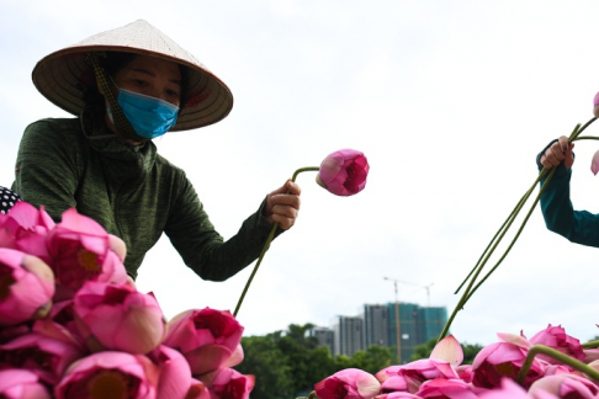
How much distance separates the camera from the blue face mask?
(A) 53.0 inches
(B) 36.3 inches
A

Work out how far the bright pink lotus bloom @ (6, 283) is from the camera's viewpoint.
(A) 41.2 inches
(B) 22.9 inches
B

